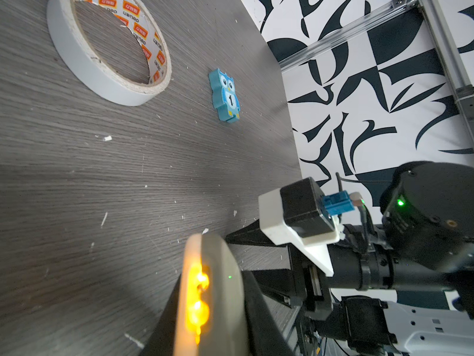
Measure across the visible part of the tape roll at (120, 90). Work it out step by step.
Physical size ≈ 9.1 cm
Edges: (58, 52), (168, 52)
Size in pixels = 168 − 58 = 110 px
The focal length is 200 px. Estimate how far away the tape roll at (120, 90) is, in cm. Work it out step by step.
Distance from the camera = focal length × physical size ÷ size in pixels = 200 × 9.1 ÷ 110 = 16.5 cm
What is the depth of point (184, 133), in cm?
23.1
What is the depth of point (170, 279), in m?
0.18
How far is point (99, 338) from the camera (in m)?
0.12
